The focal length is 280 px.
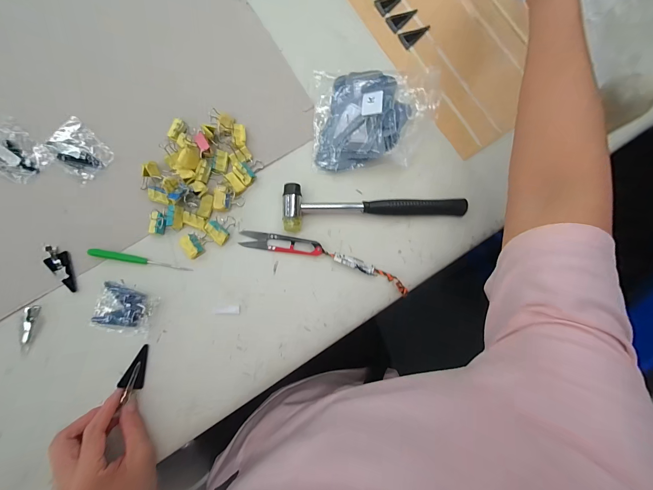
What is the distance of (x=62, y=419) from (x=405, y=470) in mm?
378

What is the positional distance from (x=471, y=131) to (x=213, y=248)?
38.6cm

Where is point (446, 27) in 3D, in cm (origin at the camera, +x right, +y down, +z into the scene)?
(17.7, -32.1, 40.6)

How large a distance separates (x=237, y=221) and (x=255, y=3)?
30.3 cm

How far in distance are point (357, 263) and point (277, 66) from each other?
29.0 cm

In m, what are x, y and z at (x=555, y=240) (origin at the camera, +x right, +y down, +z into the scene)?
(0.183, -0.003, 0.220)

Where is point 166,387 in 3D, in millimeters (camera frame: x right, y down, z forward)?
(-194, 173, 335)

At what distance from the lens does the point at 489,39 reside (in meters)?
0.397

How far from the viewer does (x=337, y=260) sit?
1.160 feet

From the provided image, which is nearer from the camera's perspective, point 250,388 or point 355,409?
point 355,409

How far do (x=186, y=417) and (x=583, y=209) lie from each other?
18.39 inches

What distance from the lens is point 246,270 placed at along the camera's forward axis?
35.1 centimetres

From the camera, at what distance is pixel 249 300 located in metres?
0.350

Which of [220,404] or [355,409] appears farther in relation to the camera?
[220,404]

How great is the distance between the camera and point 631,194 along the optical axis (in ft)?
3.552

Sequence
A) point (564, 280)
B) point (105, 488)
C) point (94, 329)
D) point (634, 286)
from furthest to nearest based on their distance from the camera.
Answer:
point (634, 286), point (94, 329), point (105, 488), point (564, 280)

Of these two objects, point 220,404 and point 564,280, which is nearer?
point 564,280

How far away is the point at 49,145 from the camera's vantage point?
338 millimetres

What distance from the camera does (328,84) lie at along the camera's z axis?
37.2 cm

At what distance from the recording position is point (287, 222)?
34.2 centimetres

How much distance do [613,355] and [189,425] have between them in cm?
41.7

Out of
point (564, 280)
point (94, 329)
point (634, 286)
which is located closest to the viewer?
point (564, 280)

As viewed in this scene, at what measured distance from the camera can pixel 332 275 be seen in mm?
356
